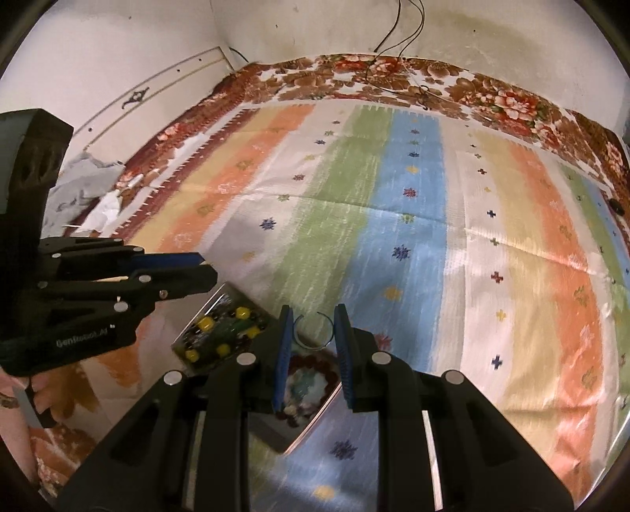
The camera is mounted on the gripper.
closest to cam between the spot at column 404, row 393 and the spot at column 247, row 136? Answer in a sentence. Of the spot at column 404, row 393 and the spot at column 247, row 136, the lower depth value goes to the spot at column 404, row 393.
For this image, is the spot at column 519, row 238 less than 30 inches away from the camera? yes
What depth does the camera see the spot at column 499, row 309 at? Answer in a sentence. From the viewpoint of this photo, the spot at column 499, row 309 is 8.8 inches away.
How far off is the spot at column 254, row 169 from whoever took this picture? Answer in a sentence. The distance between the lens and the spot at column 254, row 169 is 17.3 inches.
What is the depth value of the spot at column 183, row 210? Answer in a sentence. The picture puts the spot at column 183, row 210 at a depth of 15.9 inches.
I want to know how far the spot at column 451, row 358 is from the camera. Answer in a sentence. Looking through the camera, the spot at column 451, row 358 is about 8.0 inches away.
